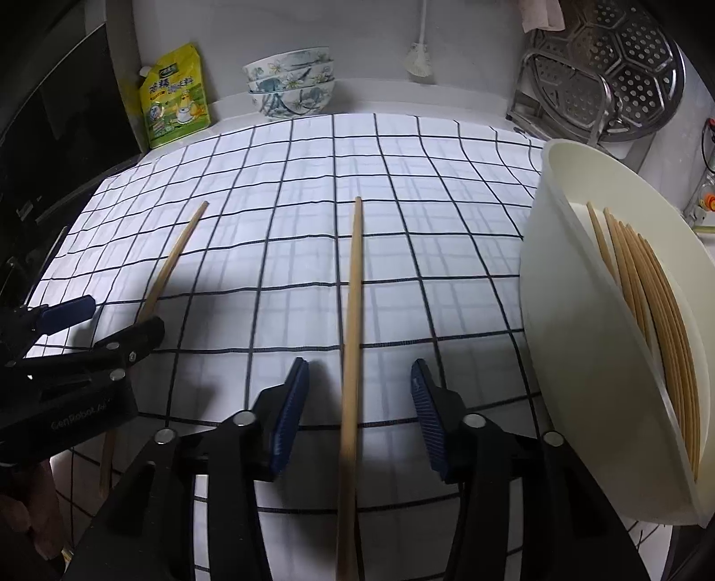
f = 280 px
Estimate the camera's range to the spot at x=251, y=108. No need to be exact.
Approximately 35 centimetres.
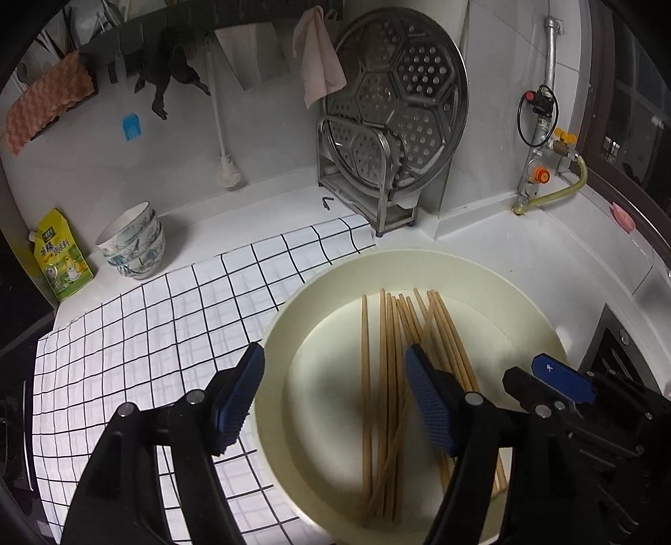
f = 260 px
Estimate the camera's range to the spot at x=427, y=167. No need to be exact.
Approximately 28 centimetres.
